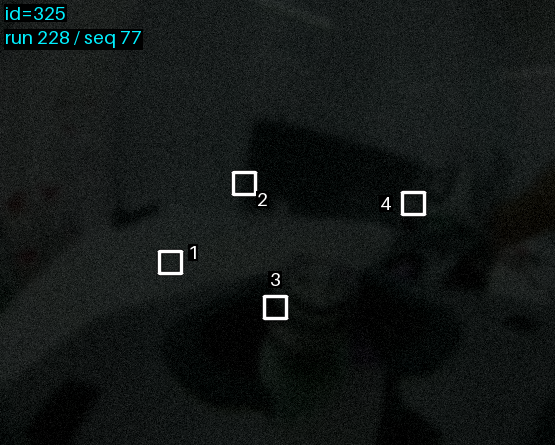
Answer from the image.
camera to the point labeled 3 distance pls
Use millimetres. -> 91 millimeters from the camera.
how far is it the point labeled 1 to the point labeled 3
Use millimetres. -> My estimate is 264 millimeters.
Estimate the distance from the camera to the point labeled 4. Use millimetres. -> Approximately 167 millimeters.
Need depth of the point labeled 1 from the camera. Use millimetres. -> Roughly 286 millimeters from the viewpoint.
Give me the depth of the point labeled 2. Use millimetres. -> It's 453 millimeters away.
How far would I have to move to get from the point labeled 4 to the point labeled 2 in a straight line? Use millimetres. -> I get 383 millimeters.
